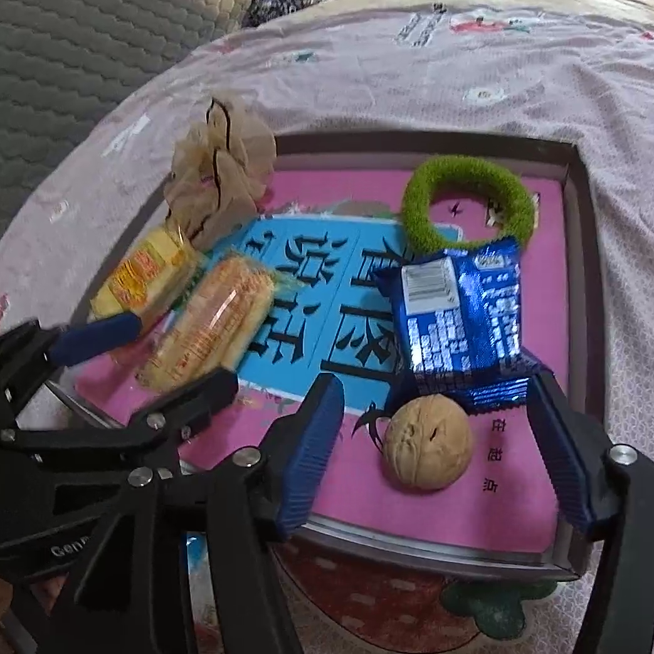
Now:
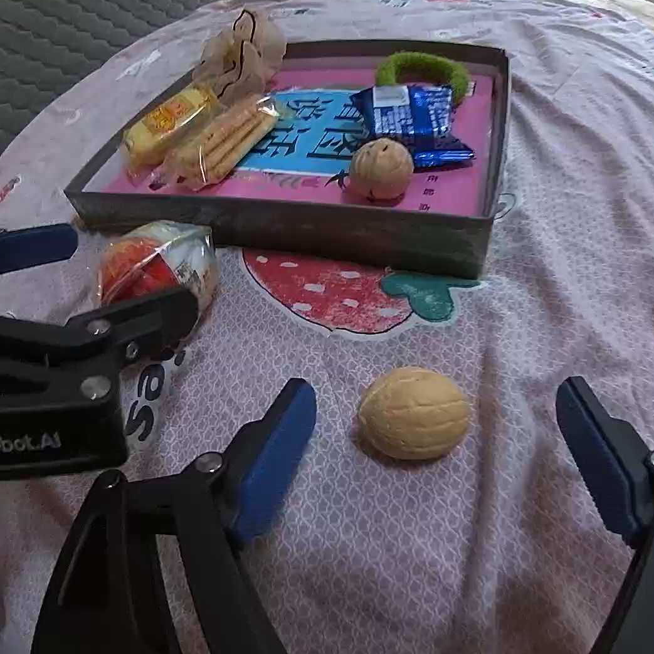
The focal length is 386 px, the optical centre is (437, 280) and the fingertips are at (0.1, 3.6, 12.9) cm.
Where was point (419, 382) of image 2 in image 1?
out of view
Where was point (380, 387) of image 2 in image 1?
out of view
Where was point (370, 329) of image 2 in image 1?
[433, 649]
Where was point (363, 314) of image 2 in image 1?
[424, 634]
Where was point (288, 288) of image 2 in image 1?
[332, 597]
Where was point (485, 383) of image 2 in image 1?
out of view
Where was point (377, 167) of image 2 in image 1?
[424, 469]
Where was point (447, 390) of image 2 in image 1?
out of view
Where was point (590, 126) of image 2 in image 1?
out of view
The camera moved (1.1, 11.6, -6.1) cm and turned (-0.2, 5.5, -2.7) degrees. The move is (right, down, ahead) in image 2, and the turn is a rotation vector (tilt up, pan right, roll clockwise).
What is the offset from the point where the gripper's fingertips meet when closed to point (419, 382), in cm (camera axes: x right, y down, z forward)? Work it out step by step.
Same point in image 1: out of view, so can't triangulate
Depth by eye ≈ 11.2 cm
Right of the camera = (x - centre x) × depth / focal length = (419 - 437) × 11.2 / 386 = -0.5 cm
Down from the camera = (y - centre y) × depth / focal length = (382 - 280) × 11.2 / 386 = 3.0 cm
From the fingertips = (right, down, depth) - fingertips = (-0.5, 3.0, 11.2) - (0.1, 3.6, 12.9) = (-0.6, -0.6, -1.7) cm
Would closing now pinch that exact spot? maybe
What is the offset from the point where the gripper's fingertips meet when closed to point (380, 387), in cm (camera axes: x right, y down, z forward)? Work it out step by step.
Same point in image 1: out of view, so can't triangulate
Depth by eye ≈ 11.1 cm
Right of the camera = (x - centre x) × depth / focal length = (380 - 437) × 11.1 / 386 = -1.6 cm
Down from the camera = (y - centre y) × depth / focal length = (387 - 280) × 11.1 / 386 = 3.1 cm
From the fingertips = (right, down, depth) - fingertips = (-1.6, 3.1, 11.1) - (0.1, 3.6, 12.9) = (-1.7, -0.5, -1.8) cm
Would closing now pinch that exact spot? yes
